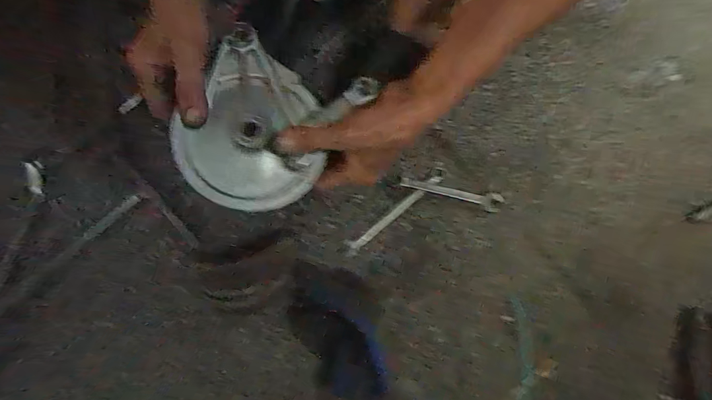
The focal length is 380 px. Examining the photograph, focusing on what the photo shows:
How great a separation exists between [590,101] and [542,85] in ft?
0.185

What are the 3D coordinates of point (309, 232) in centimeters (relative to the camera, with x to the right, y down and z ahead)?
(-4.8, 3.3, 39.0)

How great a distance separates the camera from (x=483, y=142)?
0.425 metres

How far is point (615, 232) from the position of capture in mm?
395

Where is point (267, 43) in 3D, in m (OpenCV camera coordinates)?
(-0.080, -0.141, 0.345)

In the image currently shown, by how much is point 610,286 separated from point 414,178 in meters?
0.221

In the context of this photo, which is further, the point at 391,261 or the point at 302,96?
the point at 391,261

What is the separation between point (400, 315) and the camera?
1.223 ft

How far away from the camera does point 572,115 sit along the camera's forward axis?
1.431 feet

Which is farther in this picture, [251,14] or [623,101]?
[623,101]

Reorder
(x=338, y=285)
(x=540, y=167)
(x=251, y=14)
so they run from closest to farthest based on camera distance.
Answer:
(x=251, y=14), (x=338, y=285), (x=540, y=167)

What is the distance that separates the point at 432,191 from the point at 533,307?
150mm

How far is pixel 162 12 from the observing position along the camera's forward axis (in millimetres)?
298

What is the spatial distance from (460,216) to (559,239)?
104mm

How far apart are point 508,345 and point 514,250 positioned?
0.302ft

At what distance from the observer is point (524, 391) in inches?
13.59

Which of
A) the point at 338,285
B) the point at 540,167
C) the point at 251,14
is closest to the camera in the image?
the point at 251,14

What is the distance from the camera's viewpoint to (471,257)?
0.385 meters

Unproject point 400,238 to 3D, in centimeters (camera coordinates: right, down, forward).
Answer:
(4.5, 3.9, 38.8)

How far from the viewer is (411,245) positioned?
0.387 m

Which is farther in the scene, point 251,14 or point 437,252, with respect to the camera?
point 437,252

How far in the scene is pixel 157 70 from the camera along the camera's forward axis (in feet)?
1.002

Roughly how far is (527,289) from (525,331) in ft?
0.130
